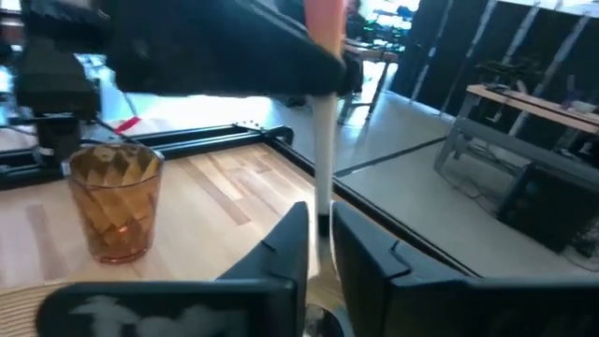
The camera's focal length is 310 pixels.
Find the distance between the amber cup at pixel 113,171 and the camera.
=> Approximately 33.8 cm
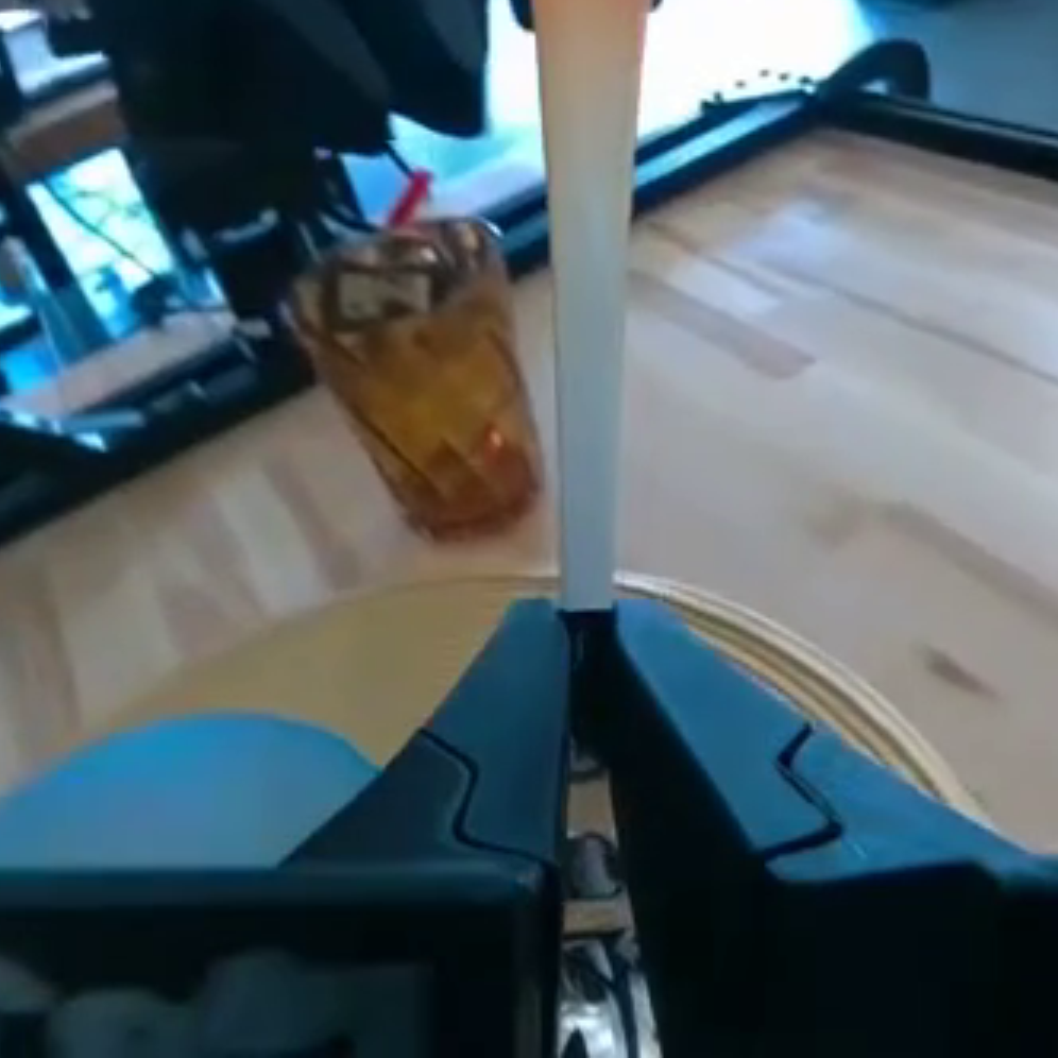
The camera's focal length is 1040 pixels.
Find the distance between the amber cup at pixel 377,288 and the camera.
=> Approximately 42.4 cm
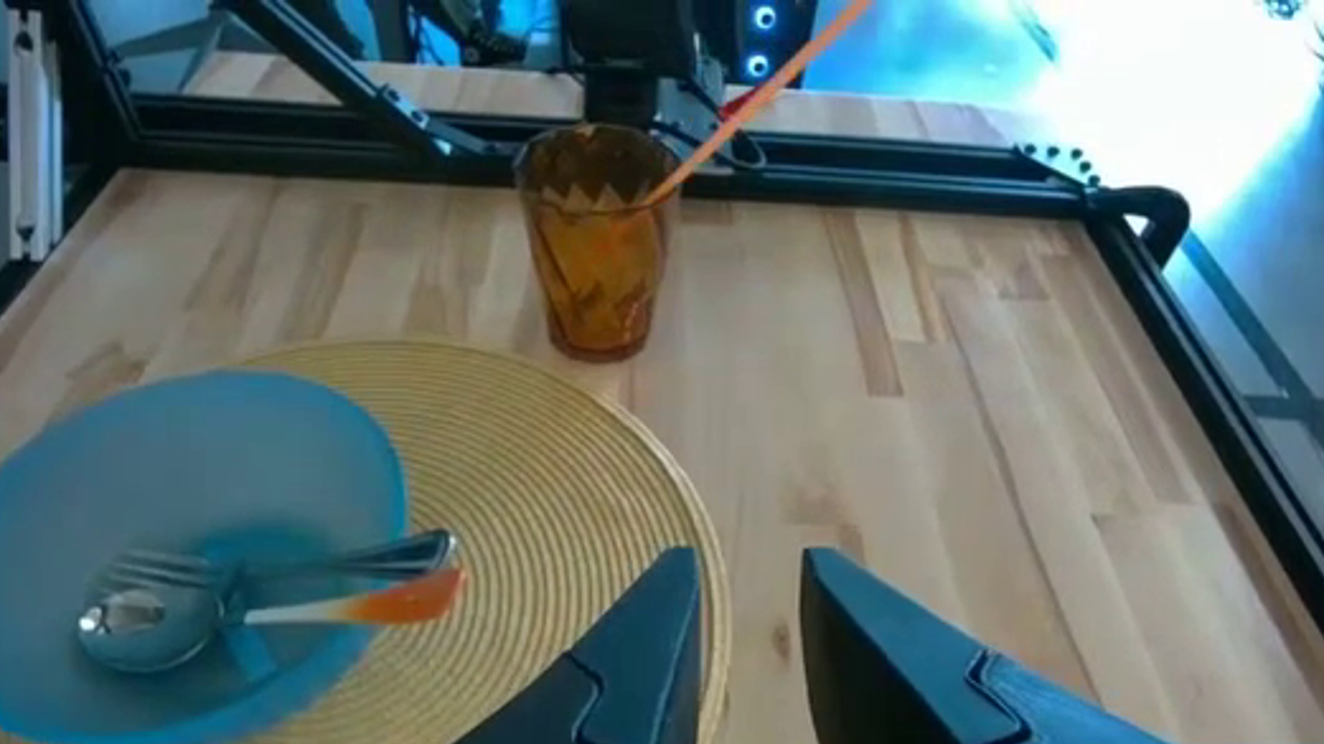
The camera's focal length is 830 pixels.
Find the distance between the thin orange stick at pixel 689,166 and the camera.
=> Approximately 42.9 cm
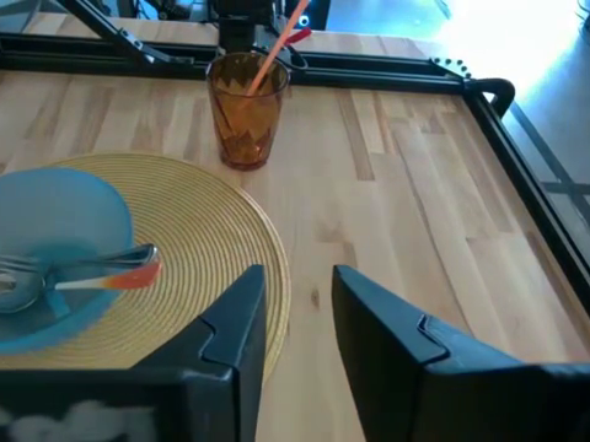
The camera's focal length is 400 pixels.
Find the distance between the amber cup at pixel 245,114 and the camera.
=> Approximately 42.0 cm
